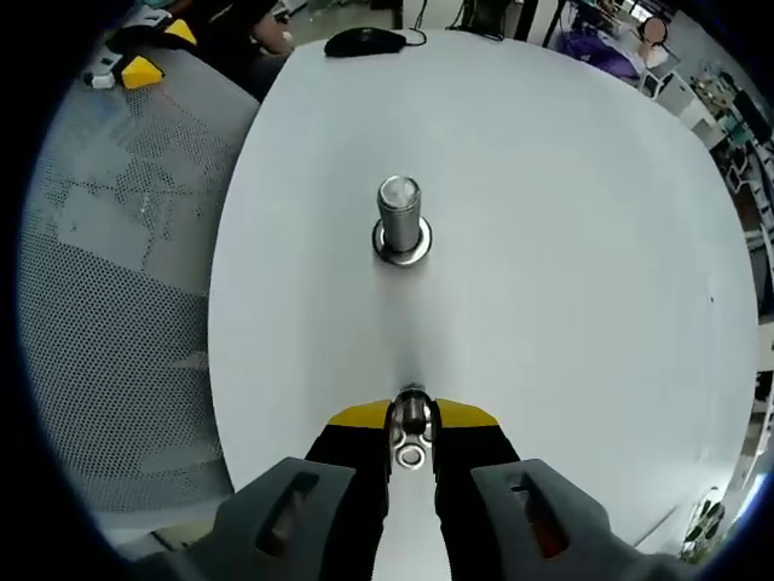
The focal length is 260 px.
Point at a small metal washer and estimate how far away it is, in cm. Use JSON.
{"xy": [402, 259], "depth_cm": 15.2}
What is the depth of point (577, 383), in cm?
14.6
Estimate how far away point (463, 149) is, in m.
0.189
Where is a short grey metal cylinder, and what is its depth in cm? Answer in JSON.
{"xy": [399, 200], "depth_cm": 10.4}
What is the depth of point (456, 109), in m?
0.201
